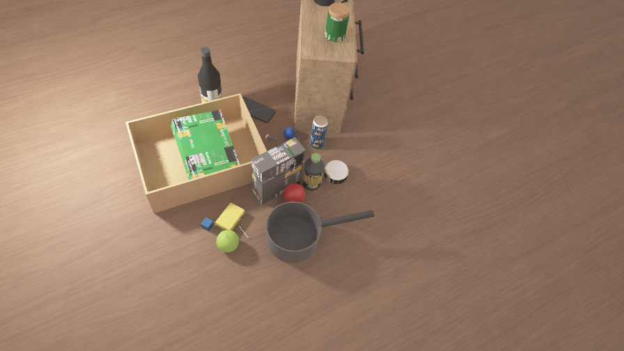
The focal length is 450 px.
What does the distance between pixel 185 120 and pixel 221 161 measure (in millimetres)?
180

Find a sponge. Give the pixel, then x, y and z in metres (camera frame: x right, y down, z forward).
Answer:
(230, 217), at (-0.261, 0.136, 1.456)

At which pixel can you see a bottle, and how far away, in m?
[313, 173], 1.479 m

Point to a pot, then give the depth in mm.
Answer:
(299,230), 1480 mm

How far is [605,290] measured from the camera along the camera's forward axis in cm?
146.3

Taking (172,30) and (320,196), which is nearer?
(320,196)

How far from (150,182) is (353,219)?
0.70 metres

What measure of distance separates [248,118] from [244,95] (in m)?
0.22

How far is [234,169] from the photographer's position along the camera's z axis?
1456 millimetres

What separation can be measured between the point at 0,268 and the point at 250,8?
1427mm

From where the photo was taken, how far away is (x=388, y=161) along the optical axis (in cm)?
166.7

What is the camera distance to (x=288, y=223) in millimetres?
1489

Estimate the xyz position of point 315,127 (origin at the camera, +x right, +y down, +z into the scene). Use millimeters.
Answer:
(13, -168, 1568)

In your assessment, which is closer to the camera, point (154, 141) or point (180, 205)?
point (180, 205)

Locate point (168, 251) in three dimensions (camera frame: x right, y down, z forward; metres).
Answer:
(-0.446, 0.235, 1.405)

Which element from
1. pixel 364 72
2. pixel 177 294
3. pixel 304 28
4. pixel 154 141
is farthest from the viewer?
pixel 364 72

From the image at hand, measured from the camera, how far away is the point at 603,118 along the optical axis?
1887mm

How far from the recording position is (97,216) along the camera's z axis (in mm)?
1447

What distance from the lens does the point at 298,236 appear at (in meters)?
1.47

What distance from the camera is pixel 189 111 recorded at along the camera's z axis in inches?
62.32
